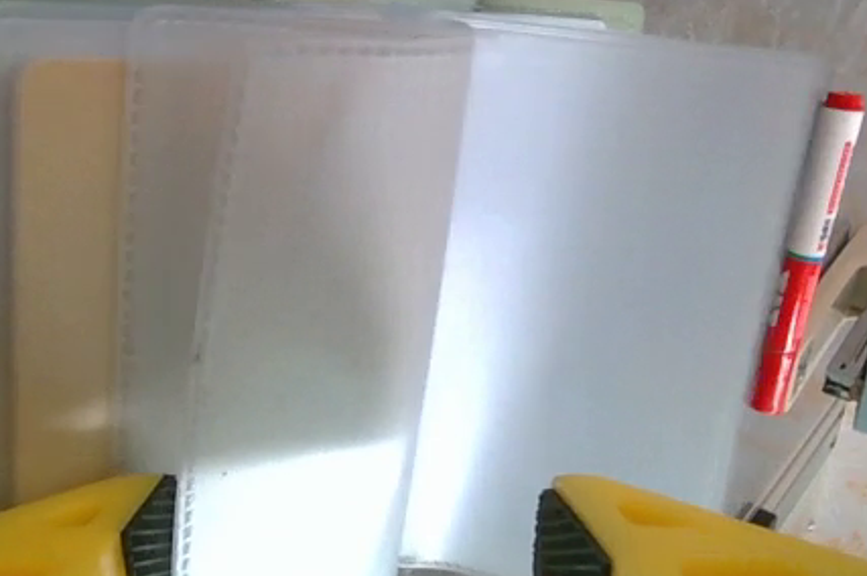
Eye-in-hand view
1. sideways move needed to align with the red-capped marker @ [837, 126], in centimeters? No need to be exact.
right by 19
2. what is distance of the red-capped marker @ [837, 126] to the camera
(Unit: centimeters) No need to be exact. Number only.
32
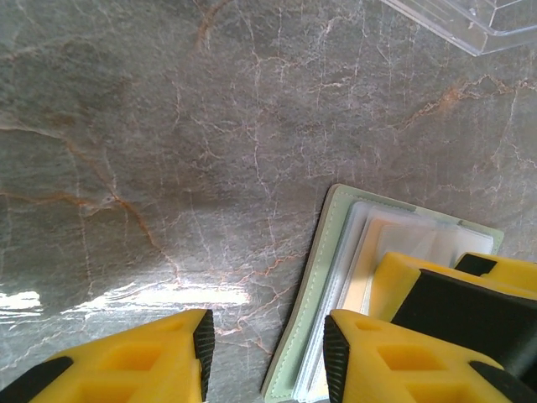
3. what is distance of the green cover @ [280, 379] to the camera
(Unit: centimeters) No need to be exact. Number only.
15
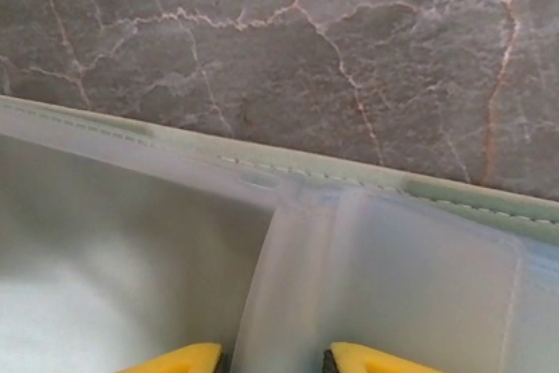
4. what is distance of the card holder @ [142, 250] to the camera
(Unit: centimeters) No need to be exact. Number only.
9
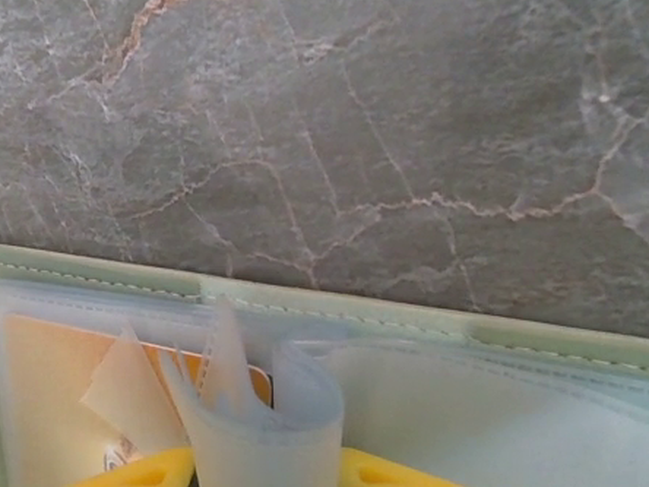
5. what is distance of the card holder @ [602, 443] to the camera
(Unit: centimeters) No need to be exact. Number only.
8
